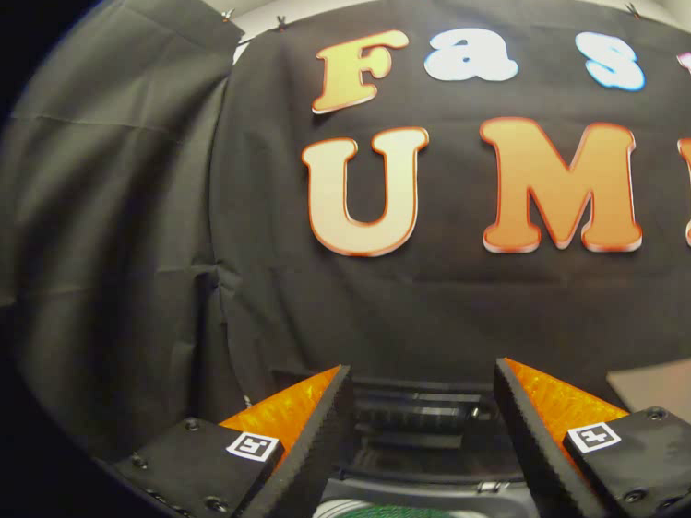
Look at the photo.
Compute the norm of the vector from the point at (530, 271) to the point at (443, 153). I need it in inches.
13 inches
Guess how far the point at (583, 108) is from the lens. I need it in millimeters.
414 millimeters
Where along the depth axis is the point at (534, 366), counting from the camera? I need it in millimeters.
507 millimeters
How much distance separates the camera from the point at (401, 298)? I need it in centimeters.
63 centimeters
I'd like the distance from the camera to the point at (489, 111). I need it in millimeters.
520 millimeters
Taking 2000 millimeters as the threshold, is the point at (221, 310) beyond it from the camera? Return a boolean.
false
